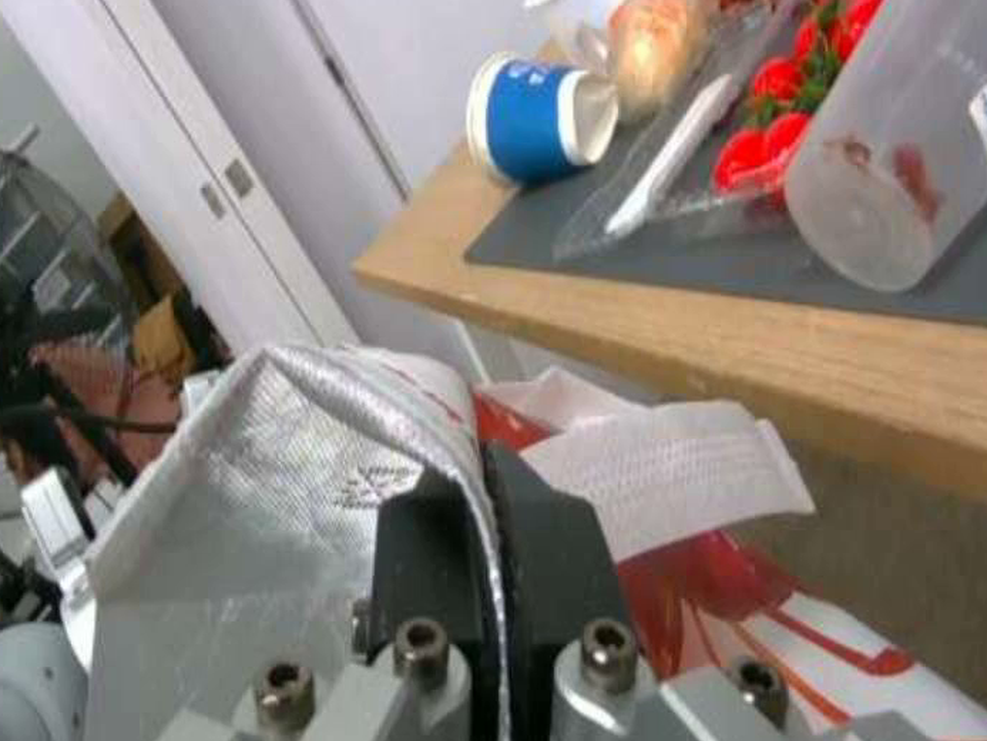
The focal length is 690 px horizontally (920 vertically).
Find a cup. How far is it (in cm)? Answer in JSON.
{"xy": [539, 117], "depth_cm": 54.5}
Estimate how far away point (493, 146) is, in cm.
58.6
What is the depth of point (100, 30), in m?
1.008
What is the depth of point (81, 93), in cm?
118.5
